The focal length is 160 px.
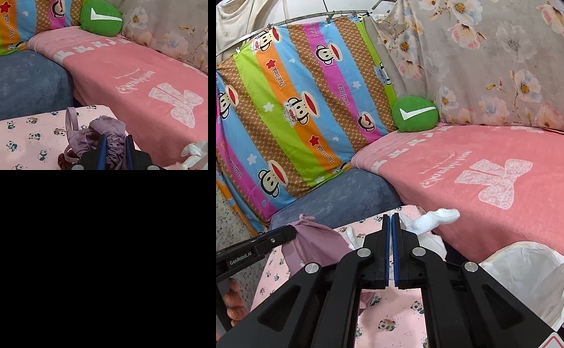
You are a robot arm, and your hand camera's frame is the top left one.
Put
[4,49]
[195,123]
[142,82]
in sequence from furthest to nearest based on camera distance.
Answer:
[4,49], [142,82], [195,123]

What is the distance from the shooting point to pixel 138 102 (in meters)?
0.53

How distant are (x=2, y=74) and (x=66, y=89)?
0.34 meters

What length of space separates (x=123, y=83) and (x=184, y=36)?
632mm

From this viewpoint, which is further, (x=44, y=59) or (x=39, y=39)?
(x=39, y=39)

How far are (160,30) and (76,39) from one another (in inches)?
22.91

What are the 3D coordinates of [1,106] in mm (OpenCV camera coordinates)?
(-390, 70, 493)

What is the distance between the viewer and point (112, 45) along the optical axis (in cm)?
98.0

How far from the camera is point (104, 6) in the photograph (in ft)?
3.69

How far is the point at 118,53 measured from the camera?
877 mm

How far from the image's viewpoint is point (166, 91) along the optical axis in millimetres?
621

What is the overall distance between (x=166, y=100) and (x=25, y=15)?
0.85 meters

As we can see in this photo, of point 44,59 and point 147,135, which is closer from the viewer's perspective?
point 147,135

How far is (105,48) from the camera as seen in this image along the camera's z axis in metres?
0.90

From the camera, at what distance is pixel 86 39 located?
982 mm

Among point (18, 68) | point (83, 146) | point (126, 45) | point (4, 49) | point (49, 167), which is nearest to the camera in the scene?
point (83, 146)

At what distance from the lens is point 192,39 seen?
2.857 feet

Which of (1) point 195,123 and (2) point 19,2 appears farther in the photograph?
(2) point 19,2

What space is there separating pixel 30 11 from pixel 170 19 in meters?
0.88

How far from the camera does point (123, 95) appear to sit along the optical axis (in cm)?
56.0

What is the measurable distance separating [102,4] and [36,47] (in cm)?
62.1

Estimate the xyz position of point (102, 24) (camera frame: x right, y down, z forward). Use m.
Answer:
(-0.016, -0.461, 1.126)

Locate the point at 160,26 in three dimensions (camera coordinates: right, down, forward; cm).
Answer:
(38.8, -41.8, 99.5)
